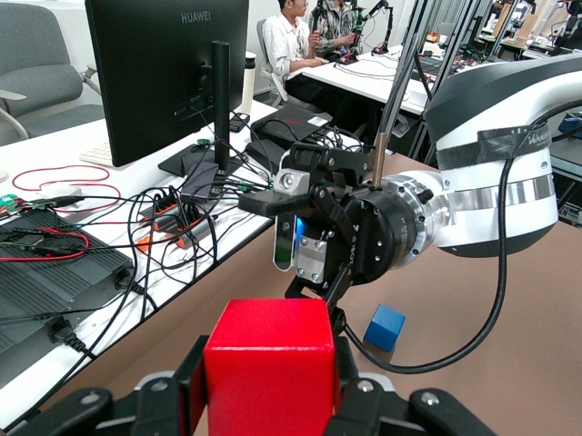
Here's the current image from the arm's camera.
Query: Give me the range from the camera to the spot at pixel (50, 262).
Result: 58.0 cm
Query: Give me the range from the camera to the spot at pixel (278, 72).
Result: 231.6 cm
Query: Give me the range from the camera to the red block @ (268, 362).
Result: 13.0 cm
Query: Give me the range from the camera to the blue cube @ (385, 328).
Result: 58.9 cm
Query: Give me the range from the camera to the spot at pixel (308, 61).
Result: 229.7 cm
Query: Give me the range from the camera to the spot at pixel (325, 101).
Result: 222.1 cm
